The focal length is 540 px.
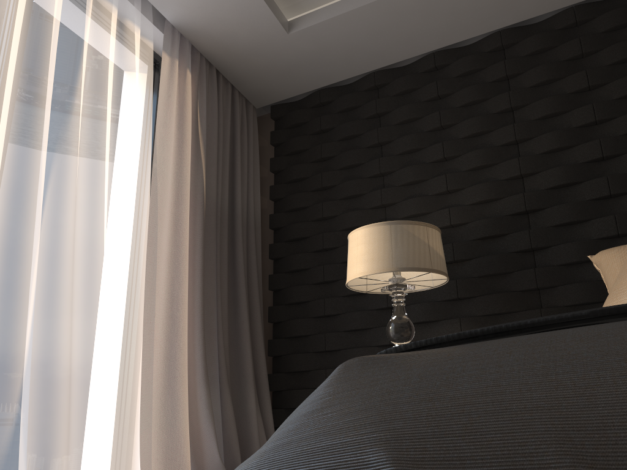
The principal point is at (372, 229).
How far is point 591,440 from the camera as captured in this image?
1.46 ft

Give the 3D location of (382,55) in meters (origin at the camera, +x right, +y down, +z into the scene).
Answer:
(0.06, -1.05, 3.26)

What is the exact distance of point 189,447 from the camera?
2425 mm

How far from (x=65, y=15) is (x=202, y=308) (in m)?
1.42

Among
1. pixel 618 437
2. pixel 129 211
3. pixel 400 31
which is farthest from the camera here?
pixel 400 31

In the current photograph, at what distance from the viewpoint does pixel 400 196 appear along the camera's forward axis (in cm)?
310

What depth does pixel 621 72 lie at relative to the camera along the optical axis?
2731mm

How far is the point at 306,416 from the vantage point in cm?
64

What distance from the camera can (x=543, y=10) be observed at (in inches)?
116

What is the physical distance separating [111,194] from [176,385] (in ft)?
2.99

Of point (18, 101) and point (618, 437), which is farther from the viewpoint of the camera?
point (18, 101)

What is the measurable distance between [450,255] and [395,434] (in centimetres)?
235

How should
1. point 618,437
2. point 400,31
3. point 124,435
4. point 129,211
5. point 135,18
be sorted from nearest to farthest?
point 618,437
point 124,435
point 129,211
point 135,18
point 400,31

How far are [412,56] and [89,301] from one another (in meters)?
2.23

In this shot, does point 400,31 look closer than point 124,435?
No

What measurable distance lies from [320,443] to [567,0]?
9.63 ft

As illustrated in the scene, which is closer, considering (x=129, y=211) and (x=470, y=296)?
(x=129, y=211)

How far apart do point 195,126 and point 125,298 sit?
3.50 feet

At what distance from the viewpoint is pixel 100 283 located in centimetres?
220

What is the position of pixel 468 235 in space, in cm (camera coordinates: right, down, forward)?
(51, 3, 286)

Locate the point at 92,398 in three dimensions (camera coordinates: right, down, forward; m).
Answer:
(-1.09, 0.66, 2.10)

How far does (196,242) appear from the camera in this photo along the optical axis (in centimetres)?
275

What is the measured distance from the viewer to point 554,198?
2.71 metres
